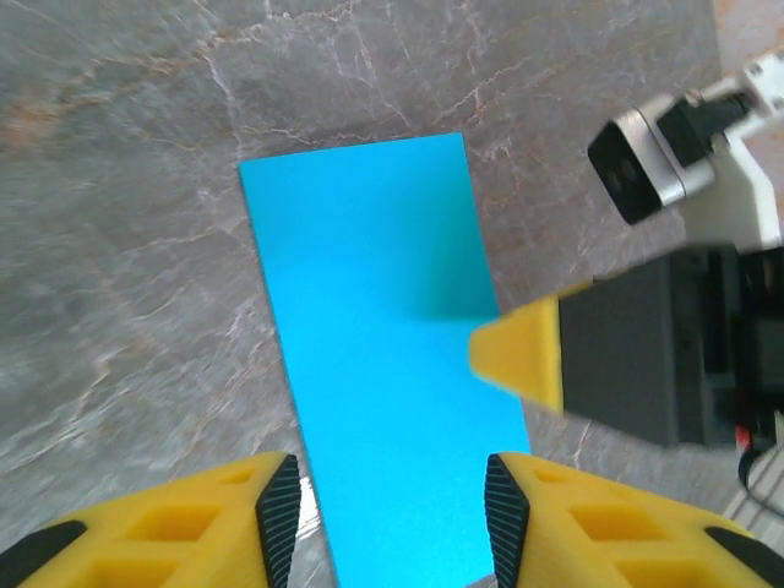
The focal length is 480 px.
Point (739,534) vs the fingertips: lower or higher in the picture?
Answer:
lower
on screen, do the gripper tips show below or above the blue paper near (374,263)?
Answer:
below
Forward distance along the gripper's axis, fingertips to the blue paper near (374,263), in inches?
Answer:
4.5in
